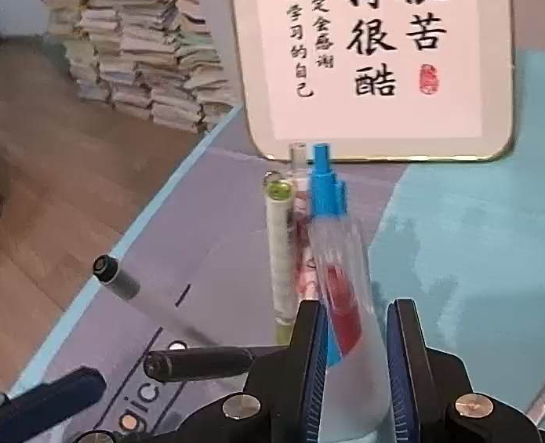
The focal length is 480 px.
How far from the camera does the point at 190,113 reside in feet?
4.15

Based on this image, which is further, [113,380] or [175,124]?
[175,124]

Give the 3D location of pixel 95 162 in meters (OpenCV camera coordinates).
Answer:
(-0.544, -0.169, 1.399)

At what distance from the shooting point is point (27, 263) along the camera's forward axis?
120.3 centimetres

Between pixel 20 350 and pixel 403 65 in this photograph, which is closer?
pixel 403 65

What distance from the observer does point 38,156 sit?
60.76 inches

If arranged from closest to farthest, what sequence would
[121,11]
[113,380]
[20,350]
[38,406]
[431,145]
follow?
[38,406], [113,380], [431,145], [20,350], [121,11]

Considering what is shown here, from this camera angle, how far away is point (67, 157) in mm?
1470

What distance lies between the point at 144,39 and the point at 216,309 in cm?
103.5

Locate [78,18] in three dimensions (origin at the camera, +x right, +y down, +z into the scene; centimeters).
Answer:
(-60.8, -59.0, 129.1)

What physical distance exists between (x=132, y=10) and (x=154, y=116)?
0.39m

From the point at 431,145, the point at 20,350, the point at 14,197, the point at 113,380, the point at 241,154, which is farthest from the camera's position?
the point at 14,197

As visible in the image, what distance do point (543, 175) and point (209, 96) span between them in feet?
3.09

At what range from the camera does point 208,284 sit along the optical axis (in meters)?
0.31

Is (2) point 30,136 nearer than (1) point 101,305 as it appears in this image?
No

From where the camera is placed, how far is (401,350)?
3.80 inches

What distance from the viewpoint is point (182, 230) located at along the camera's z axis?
0.35 metres

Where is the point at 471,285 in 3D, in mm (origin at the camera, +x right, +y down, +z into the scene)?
(110, 37, 253)

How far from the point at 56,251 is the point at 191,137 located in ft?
1.59

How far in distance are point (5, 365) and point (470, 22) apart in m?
1.18

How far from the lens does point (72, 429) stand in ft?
0.87

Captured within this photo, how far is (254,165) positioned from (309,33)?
10.9cm

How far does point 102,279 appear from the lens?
0.455ft
